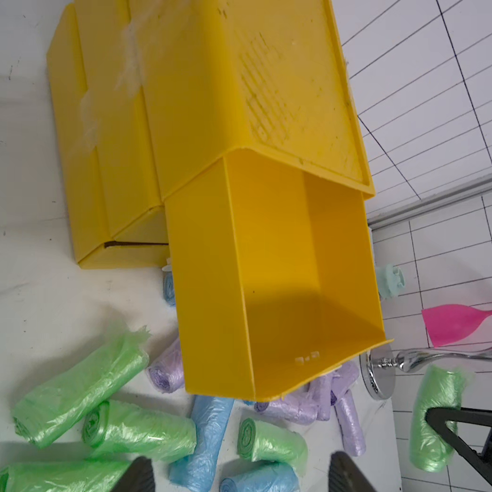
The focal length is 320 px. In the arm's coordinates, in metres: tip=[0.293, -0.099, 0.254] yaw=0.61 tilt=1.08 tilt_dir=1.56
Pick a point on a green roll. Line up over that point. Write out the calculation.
Green roll: pixel (122, 429)
Where the gripper would land: (18, 429)
Error right in the picture: about 0.075 m
Error up in the picture: about -0.003 m
Picture right, in the arm's axes = (cos(yaw), sin(yaw)) = (cos(0.61), sin(0.61)) = (0.820, 0.573)
Picture up, in the arm's axes = (-sin(yaw), cos(yaw)) = (-0.573, 0.820)
Move = error right * picture right + error up * picture up = 0.075 * (0.820, 0.573) + (-0.003) * (-0.573, 0.820) = (0.063, 0.041) m
Goal = tip + move = (0.293, -0.099) + (0.063, 0.041) = (0.356, -0.058) m
Length of the move = sqrt(0.063^2 + 0.041^2) = 0.075 m
Already lined up (within 0.02 m)? 0.075 >= 0.02, so no
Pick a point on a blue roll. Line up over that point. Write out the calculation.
Blue roll: pixel (267, 486)
Where the gripper would land: (18, 429)
Error right in the picture: about 0.269 m
Error up in the picture: about -0.073 m
Picture right, in the arm's axes = (cos(yaw), sin(yaw)) = (cos(0.61), sin(0.61)) = (0.820, 0.573)
Picture up, in the arm's axes = (-sin(yaw), cos(yaw)) = (-0.573, 0.820)
Move = error right * picture right + error up * picture up = 0.269 * (0.820, 0.573) + (-0.073) * (-0.573, 0.820) = (0.262, 0.094) m
Goal = tip + move = (0.293, -0.099) + (0.262, 0.094) = (0.555, -0.005) m
Length of the move = sqrt(0.262^2 + 0.094^2) = 0.278 m
Already lined up (within 0.02 m)? 0.278 >= 0.02, so no
